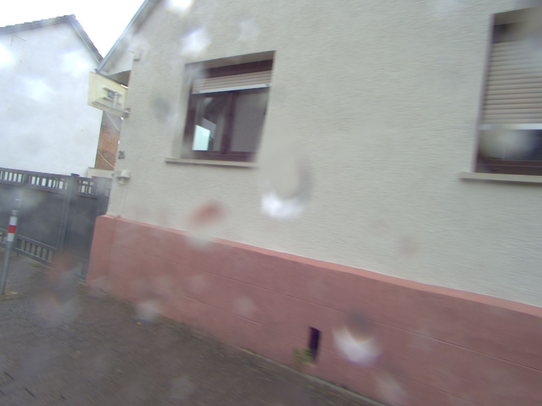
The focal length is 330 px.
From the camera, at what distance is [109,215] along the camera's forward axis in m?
10.7

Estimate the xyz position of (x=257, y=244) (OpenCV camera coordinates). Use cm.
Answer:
(-15, 45, 374)

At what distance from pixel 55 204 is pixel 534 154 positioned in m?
8.13

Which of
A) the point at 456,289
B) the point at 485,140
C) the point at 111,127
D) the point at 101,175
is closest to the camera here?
the point at 456,289

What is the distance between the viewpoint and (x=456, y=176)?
2907 mm

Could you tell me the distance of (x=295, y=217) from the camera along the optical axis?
3.57 meters

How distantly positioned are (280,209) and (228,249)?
739mm

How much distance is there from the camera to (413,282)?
2.94 m

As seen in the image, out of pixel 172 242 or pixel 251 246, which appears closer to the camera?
pixel 251 246

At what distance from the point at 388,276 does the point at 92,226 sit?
452 cm

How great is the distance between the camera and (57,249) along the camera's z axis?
18.9ft

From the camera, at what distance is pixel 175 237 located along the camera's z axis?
13.9 feet

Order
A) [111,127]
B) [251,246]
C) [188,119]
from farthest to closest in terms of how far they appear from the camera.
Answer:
1. [111,127]
2. [188,119]
3. [251,246]

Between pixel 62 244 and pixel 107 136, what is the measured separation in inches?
610

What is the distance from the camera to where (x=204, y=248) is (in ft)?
13.0

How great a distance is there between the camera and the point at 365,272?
10.3 ft

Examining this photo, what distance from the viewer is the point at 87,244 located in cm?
526

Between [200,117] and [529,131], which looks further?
[200,117]

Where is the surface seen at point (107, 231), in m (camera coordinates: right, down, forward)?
(-2.48, 0.42, 4.95)

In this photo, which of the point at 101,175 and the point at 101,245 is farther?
the point at 101,175

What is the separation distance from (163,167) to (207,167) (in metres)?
0.82

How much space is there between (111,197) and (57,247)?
5346 mm

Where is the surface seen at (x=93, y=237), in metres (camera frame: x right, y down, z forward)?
(-2.79, 0.51, 5.08)
